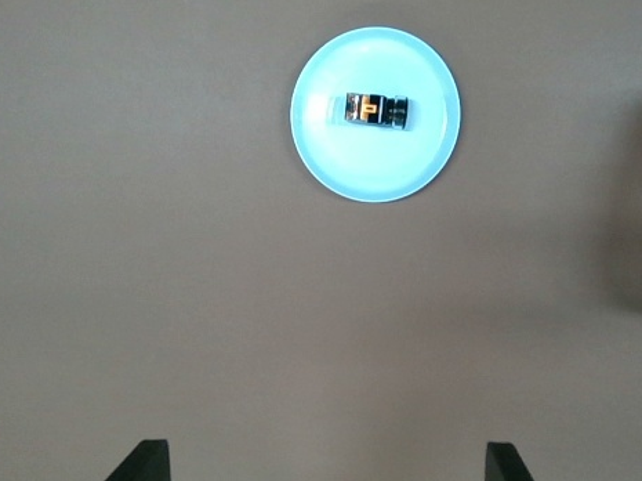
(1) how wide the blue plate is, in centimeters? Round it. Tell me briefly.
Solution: roughly 19 cm
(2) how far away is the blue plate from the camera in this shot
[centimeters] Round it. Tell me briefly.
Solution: 60 cm.
